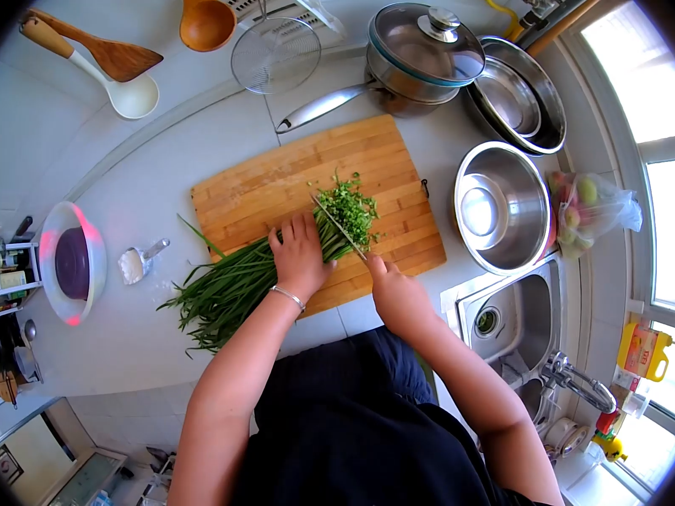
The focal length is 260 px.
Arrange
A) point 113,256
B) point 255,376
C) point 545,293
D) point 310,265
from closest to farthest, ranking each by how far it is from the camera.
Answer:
point 255,376, point 310,265, point 113,256, point 545,293

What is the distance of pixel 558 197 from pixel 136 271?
100.7 cm

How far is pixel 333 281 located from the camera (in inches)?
18.83

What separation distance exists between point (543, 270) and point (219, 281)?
79.6 cm

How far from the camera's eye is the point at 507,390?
253mm

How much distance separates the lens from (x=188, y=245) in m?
0.472

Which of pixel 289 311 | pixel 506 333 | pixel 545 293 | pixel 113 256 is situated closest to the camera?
pixel 289 311

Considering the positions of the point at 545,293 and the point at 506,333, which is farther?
the point at 506,333

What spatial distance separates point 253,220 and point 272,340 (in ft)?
0.782

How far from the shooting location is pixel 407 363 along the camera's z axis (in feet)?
1.366

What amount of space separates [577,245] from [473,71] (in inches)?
20.94

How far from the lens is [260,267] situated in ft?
1.434

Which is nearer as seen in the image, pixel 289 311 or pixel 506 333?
pixel 289 311

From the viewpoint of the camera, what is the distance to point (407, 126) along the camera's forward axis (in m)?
0.481

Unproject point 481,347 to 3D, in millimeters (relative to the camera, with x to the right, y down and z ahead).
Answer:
(476, 306, 716)

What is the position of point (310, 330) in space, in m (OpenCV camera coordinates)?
(-0.055, 0.154, 0.501)

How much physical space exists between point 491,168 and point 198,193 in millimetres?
590

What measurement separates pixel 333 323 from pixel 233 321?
0.197 m

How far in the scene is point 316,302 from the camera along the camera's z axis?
0.477m

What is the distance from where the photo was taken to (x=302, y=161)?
18.30 inches

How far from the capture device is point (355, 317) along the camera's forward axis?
508 millimetres

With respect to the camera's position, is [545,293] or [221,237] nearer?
[221,237]

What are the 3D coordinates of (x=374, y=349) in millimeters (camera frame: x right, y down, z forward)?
(62, 161, 411)
